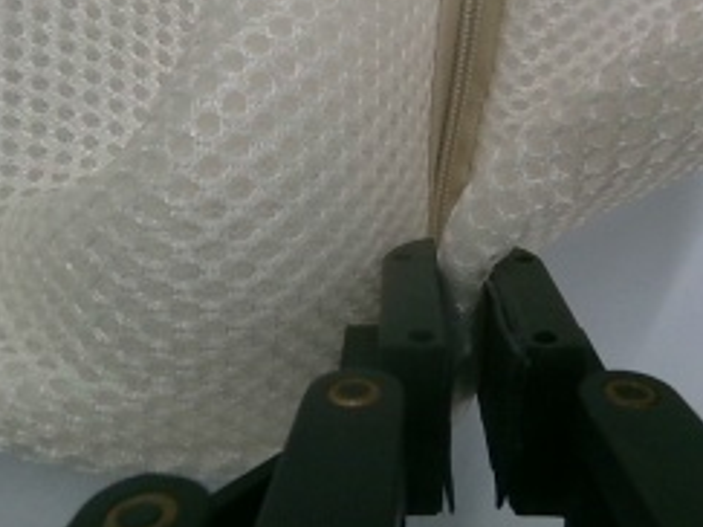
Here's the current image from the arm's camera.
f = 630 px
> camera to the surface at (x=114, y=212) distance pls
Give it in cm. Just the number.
10
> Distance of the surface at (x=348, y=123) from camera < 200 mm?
yep
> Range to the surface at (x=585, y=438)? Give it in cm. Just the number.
7
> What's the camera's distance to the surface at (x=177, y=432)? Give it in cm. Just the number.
11
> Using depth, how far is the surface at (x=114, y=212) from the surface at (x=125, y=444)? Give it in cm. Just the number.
4
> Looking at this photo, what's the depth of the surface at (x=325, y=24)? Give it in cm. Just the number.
10
